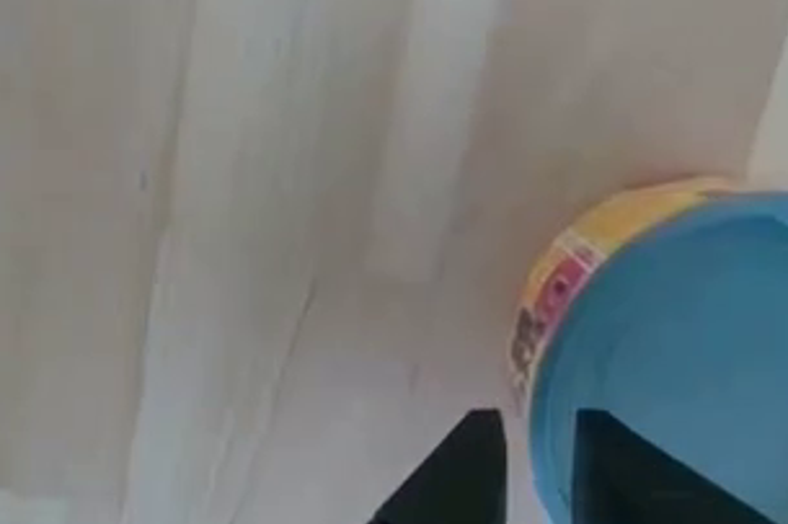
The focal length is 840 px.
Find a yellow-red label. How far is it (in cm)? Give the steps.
Pixel: (636, 210)
Opposite edges: (510, 352), (679, 181)
Span in pixels = √((679 − 510)² + (352 − 181)²) = 240 px
Actual span ≈ 3.8 cm
Depth = focal length × actual span ÷ span in pixels = 840 × 3.8 ÷ 240 = 13.3 cm
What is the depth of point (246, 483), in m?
0.150
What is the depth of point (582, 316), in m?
0.122
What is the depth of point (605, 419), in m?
0.103
